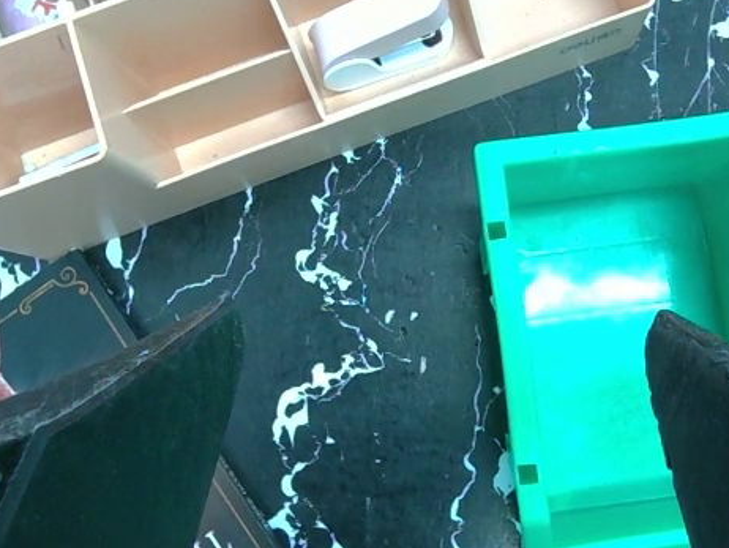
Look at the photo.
The forward distance from the fingertips along the approach axis to the book @ (56,327) is 9.6 cm.
In this image, the book @ (56,327) sits on the gripper's left.
